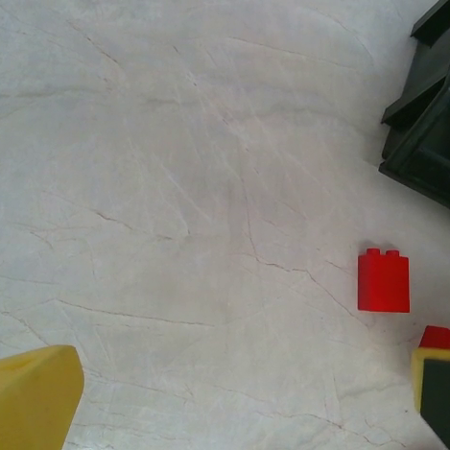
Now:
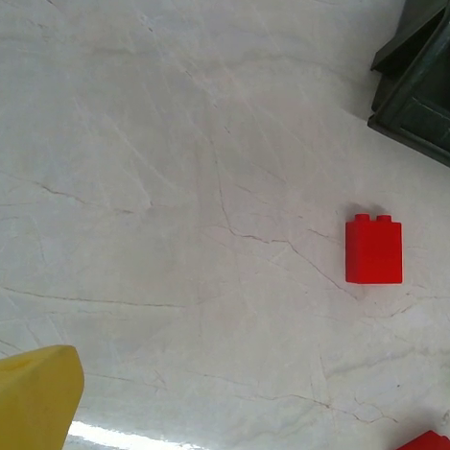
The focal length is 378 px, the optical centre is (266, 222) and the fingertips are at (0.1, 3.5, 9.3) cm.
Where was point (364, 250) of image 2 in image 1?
[375, 280]
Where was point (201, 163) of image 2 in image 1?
[232, 198]
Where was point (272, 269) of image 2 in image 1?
[292, 295]
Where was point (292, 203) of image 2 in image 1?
[311, 237]
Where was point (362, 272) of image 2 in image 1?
[372, 301]
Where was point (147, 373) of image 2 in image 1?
[177, 385]
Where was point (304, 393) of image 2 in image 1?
[319, 413]
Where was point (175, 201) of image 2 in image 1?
[209, 231]
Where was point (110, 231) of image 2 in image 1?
[153, 255]
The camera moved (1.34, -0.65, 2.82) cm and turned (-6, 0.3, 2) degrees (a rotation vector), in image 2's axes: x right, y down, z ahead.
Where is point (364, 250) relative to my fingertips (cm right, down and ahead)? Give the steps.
Same point in image 1: (375, 280)
Lens distortion: small, but the shift is too small to rely on once the turn is undone
Estimated depth ~ 22.7 cm
Right of the camera = (x - centre x) * depth / focal length = (364 - 266) * 22.7 / 378 = 5.9 cm
Down from the camera = (y - centre y) * depth / focal length = (250 - 222) * 22.7 / 378 = 1.7 cm
From the fingertips = (right, down, depth) - fingertips = (5.9, 1.7, 22.7) - (0.1, 3.5, 9.3) = (5.8, -1.8, 13.4) cm
Between the fingers? no
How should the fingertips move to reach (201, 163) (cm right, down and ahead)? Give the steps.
Same point in image 1: (232, 198)
Lens distortion: small
With the camera's turn undone = (232, 198) rotated by (6, -0.3, -2) degrees = (228, 159)
Parallax in x = 228 - 201 = 27 px
Pixels from centre = 228 - 266 = -38 px
Depth = (focal length * move right - pixels from centre * move ahead) / parallax = (378 * 1.34 - (-38) * 2.82) / 27 = (506.52 - (-107.16)) / 27 = 613.68 / 27 = 22.7 cm
Right of the camera = (x - centre x) * depth / focal length = (201 - 266) * 22.7 / 378 = -3.9 cm
Down from the camera = (y - centre y) * depth / focal length = (163 - 222) * 22.7 / 378 = -3.5 cm
From the fingertips = (right, down, depth) - fingertips = (-3.9, -3.5, 22.7) - (0.1, 3.5, 9.3) = (-4.0, -7.0, 13.4) cm
Between the fingers? no
